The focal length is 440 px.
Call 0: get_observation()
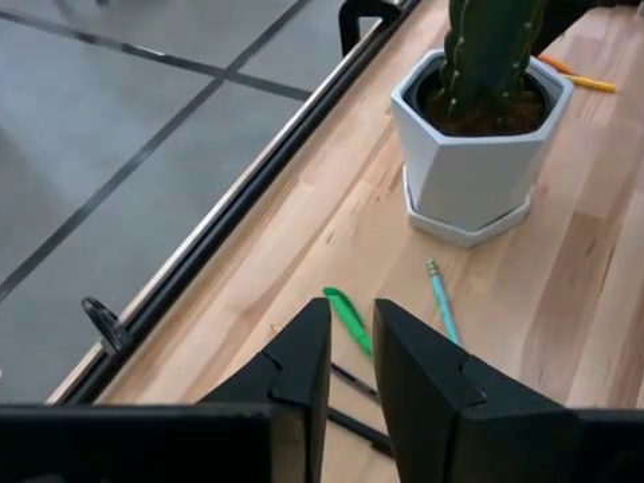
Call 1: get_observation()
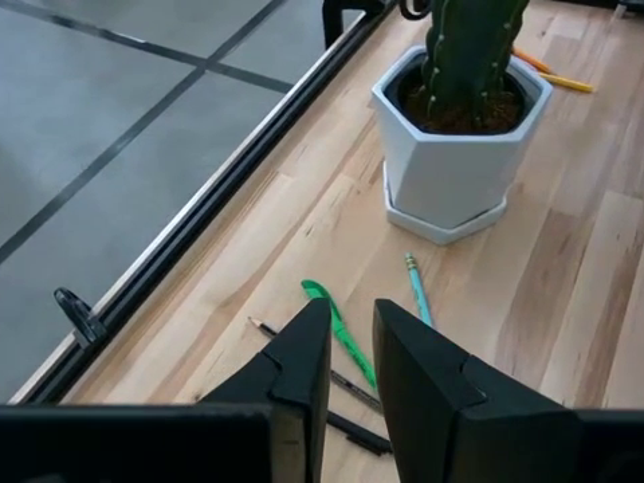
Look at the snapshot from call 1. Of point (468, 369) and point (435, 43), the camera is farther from point (435, 43).
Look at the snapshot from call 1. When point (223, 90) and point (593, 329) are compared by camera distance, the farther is point (223, 90).
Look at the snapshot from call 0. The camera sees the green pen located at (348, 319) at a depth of forty centimetres.
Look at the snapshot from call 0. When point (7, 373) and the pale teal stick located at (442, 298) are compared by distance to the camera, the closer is the pale teal stick located at (442, 298).
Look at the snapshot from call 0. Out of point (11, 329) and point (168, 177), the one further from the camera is point (168, 177).
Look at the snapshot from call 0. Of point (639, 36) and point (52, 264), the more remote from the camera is point (52, 264).
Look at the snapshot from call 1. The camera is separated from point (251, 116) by one hundred ninety-four centimetres.
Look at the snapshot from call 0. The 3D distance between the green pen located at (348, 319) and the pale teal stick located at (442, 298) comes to nine centimetres.
